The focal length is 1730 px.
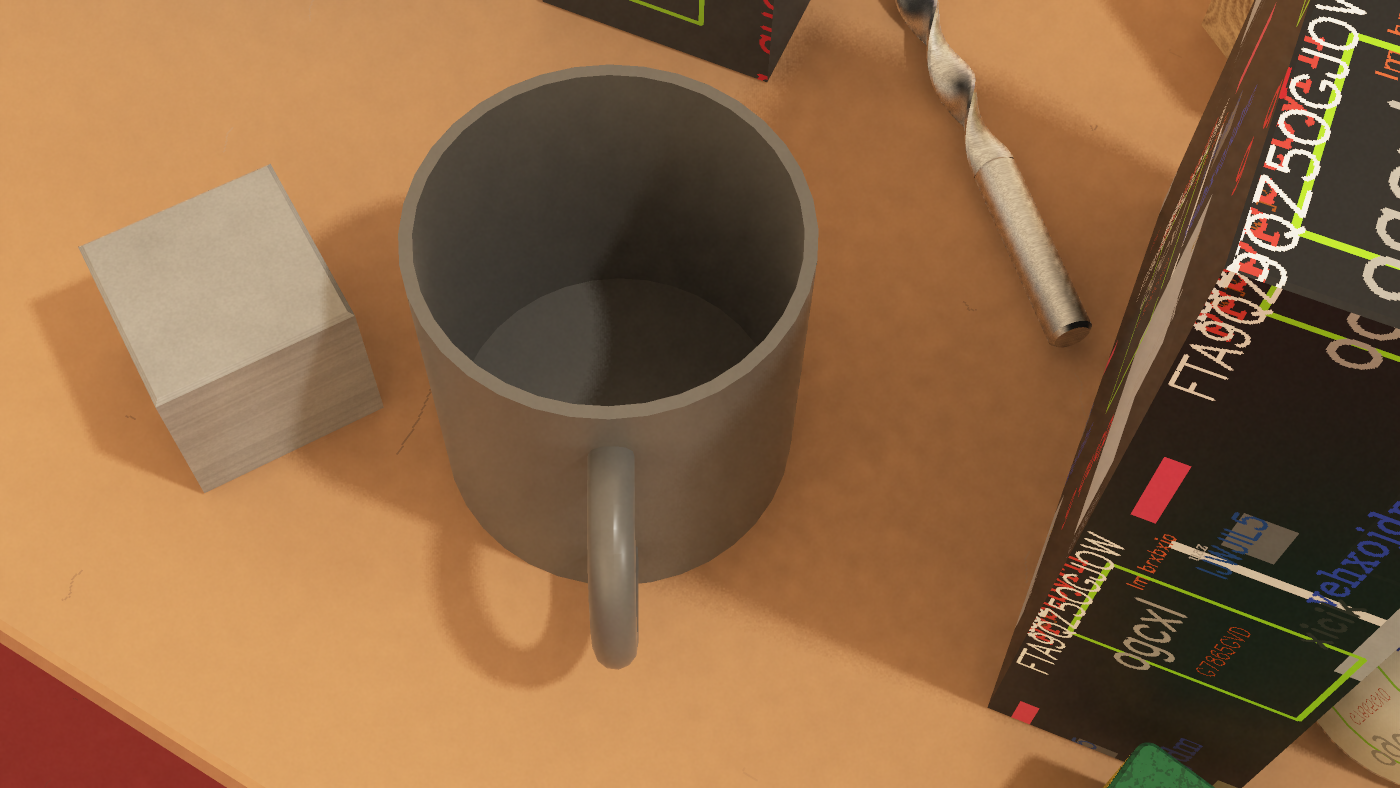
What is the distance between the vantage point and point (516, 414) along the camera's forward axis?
0.359 m

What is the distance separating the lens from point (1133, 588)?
13.21 inches

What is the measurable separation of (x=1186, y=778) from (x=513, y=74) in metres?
0.273

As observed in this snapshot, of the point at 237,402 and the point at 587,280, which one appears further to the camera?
the point at 587,280

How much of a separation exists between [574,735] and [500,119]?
14.7 cm

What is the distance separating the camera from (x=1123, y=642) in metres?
0.358

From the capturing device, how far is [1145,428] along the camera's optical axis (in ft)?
0.935

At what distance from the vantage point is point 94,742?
1243 mm

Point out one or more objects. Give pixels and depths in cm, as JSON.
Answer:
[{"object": "block", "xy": [235, 326], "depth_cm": 40.9}]

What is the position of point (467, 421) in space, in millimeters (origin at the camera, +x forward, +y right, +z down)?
(381, -51, 6)

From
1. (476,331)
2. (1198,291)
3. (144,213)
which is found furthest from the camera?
(144,213)

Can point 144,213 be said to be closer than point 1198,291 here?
No

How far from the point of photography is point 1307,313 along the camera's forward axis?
0.796 feet

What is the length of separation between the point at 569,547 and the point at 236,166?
0.161 m

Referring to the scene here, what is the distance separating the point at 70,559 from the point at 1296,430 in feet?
0.993

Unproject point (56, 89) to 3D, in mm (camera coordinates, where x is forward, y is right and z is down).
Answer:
(502, -186, -88)

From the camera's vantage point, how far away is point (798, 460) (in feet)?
1.479

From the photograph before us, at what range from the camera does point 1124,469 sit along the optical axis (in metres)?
0.299
